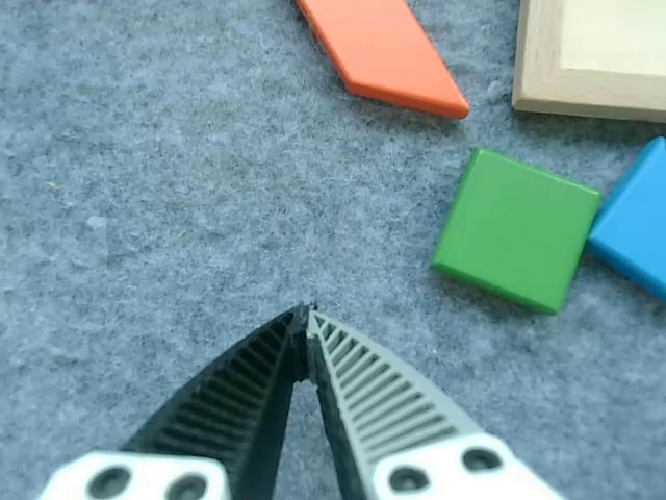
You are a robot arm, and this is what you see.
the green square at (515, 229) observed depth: 12.4 centimeters
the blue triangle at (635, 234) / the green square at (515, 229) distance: 3.0 centimeters
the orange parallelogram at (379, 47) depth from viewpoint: 13.1 centimeters
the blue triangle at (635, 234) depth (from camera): 12.3 centimeters
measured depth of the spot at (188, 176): 14.2 centimeters
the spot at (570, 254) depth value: 12.3 centimeters
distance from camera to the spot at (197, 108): 14.4 centimeters
